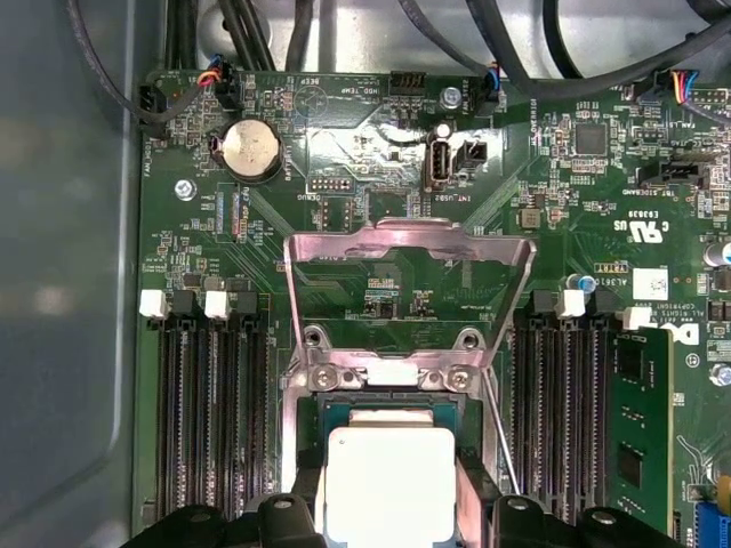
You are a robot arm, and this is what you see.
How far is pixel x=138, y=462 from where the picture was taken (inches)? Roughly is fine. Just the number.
6

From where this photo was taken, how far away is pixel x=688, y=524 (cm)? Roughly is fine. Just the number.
16

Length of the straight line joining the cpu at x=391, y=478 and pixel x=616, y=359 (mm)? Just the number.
86

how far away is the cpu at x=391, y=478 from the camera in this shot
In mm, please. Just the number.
144

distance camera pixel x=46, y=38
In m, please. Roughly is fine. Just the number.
0.12

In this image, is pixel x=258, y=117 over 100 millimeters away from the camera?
Yes.

